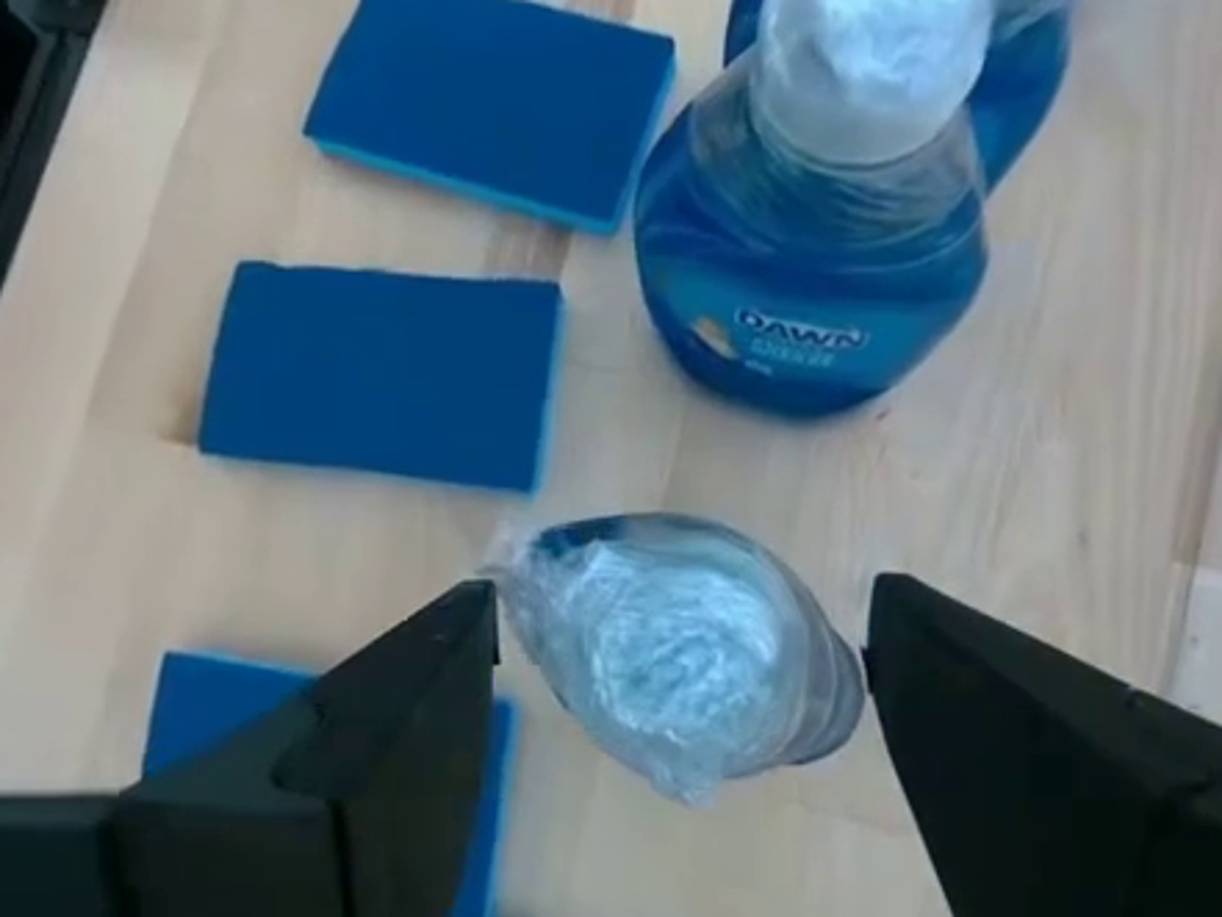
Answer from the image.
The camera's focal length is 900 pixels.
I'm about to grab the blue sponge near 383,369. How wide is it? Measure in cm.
Probably around 5.9 centimeters.
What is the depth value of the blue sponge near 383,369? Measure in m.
That's 0.262 meters.
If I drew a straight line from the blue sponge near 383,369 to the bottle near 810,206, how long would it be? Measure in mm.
The distance is about 157 millimeters.
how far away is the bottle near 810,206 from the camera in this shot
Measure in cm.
About 13.7 centimeters.
